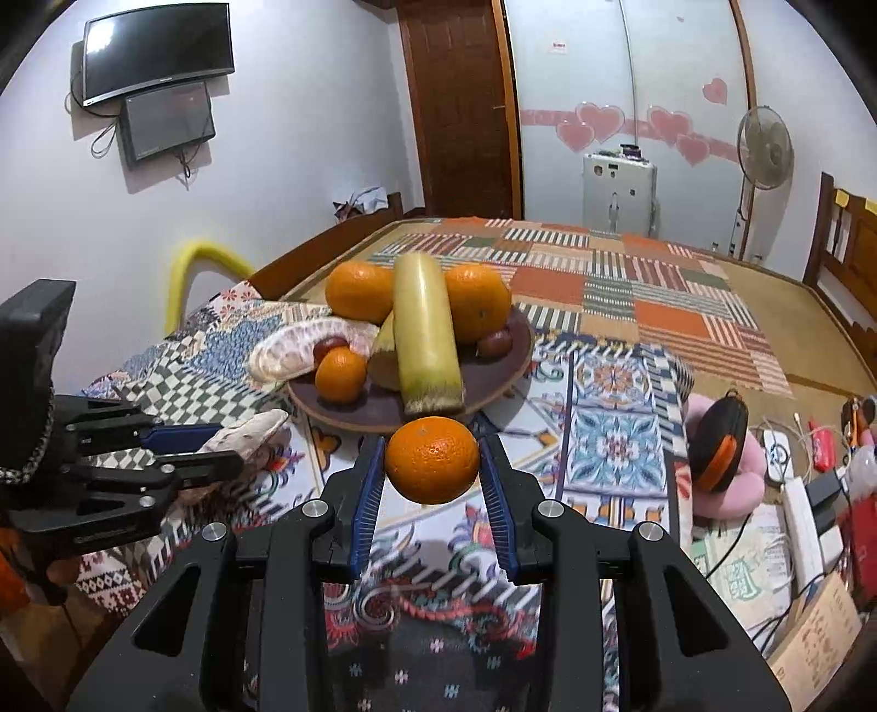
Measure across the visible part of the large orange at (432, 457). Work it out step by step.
True size ≈ 3.1 cm
Edges: (432, 416), (432, 504)
Apparent size = 504 − 416 = 88 px
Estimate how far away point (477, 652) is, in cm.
10.6
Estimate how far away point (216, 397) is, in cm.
27.4
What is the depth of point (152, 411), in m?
0.264
